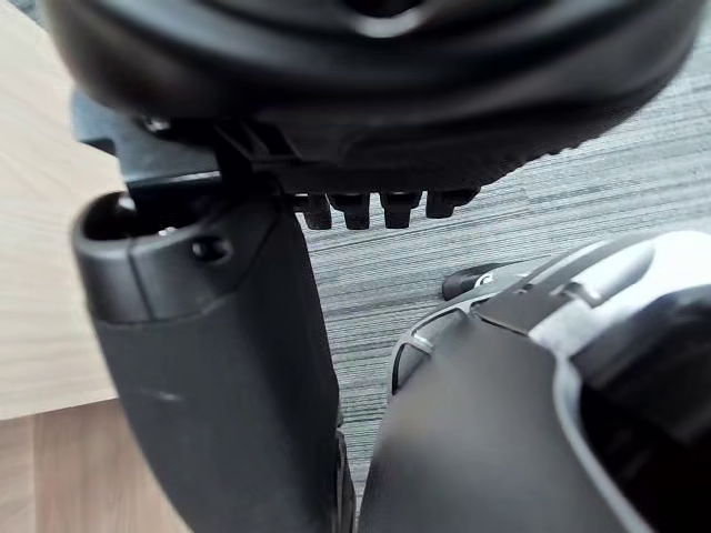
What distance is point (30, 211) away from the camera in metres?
0.336

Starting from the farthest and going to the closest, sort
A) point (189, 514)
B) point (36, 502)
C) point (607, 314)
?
point (36, 502), point (607, 314), point (189, 514)

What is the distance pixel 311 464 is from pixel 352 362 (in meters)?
0.535

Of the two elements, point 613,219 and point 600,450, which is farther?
point 613,219

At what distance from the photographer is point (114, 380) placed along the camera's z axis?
0.180ft

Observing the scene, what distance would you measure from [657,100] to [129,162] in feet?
2.619

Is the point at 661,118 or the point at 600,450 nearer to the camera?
the point at 600,450

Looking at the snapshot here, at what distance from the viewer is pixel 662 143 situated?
554mm

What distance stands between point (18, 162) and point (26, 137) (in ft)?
0.107

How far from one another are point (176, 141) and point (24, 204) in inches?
16.60

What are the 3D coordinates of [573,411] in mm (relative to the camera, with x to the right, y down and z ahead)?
(56, 37, 88)

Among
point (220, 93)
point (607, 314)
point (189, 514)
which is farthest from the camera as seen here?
point (607, 314)

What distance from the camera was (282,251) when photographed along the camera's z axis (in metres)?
0.063

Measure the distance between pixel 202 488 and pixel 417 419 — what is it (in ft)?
0.157

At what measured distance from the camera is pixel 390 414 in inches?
3.72

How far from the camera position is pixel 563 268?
92 mm

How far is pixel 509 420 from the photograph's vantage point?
92mm

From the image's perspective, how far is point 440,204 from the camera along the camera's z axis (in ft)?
0.367

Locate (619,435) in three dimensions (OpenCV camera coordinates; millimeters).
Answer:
(63, 41, 81)

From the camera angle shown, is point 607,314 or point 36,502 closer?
point 607,314

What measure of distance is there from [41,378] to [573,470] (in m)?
0.435

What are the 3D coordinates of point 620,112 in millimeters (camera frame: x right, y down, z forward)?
(40, -24, 51)

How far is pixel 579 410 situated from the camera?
0.088 meters
